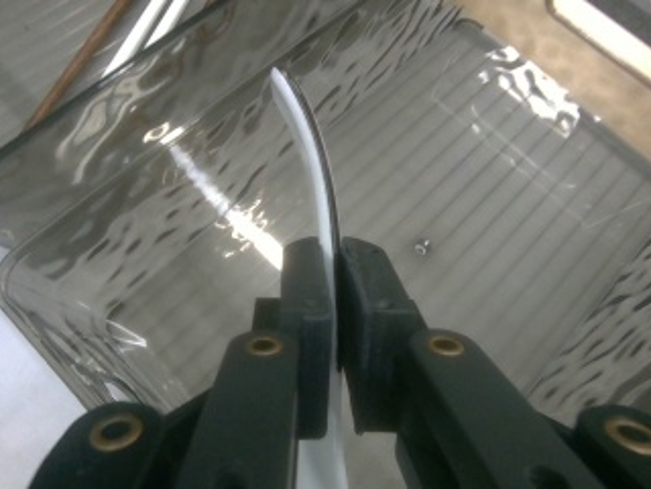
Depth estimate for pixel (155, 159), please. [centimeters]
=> 13.3 cm
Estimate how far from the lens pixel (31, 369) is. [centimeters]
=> 17.2 cm
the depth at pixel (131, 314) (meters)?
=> 0.183 m
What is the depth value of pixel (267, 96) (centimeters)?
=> 15.7 cm
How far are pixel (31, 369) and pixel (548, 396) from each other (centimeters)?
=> 21.2 cm
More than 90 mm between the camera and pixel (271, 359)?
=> no
